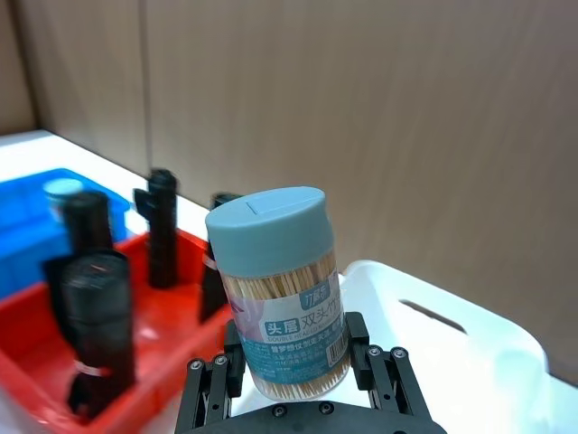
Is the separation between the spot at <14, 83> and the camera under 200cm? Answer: Yep
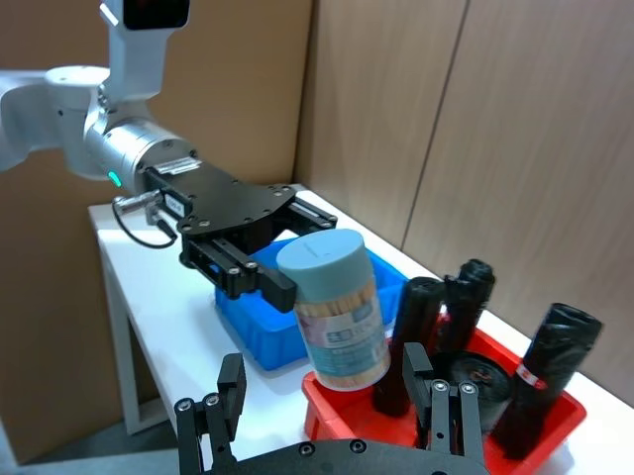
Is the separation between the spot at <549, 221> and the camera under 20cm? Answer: Nope
